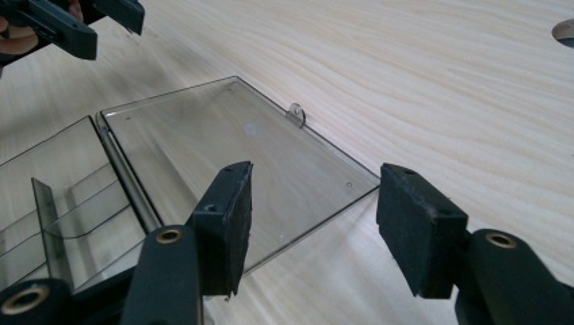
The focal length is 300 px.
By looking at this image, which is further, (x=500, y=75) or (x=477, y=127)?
(x=500, y=75)

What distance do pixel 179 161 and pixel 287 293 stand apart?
0.451 ft

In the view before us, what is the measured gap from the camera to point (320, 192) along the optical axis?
0.194 m

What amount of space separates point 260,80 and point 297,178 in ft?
0.406

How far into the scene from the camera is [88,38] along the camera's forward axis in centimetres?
19.6

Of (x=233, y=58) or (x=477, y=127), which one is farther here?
(x=233, y=58)

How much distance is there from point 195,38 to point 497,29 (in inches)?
12.62

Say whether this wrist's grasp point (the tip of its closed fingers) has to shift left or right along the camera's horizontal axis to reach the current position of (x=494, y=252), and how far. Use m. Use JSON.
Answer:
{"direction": "right", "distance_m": 0.034}

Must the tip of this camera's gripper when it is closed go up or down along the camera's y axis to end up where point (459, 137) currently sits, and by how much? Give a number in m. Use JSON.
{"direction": "up", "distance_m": 0.023}

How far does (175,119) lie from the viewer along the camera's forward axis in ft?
0.895

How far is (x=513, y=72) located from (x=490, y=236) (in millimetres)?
222

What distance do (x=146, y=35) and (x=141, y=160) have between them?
23.8 centimetres

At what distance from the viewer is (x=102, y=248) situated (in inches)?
7.88

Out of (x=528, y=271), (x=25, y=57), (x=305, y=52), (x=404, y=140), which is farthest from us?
(x=25, y=57)

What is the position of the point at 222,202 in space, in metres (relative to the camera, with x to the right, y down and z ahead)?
(-0.016, 0.010, 0.073)

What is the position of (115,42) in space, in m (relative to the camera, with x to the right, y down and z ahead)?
(-0.238, -0.167, 0.408)

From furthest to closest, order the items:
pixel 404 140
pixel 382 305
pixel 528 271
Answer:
1. pixel 404 140
2. pixel 382 305
3. pixel 528 271

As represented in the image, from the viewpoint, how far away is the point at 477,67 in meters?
0.237

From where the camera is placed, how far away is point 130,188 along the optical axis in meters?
0.168

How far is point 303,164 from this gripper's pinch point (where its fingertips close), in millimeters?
99

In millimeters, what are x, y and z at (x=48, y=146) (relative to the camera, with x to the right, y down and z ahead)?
(-232, -15, 284)

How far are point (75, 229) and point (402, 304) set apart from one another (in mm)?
224

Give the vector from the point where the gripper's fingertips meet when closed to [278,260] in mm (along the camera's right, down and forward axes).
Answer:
(-14, 51, 60)

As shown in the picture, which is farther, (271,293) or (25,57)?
(25,57)

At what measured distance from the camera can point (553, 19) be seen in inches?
9.95

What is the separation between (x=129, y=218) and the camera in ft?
0.693

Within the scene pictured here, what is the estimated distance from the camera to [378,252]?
0.536ft
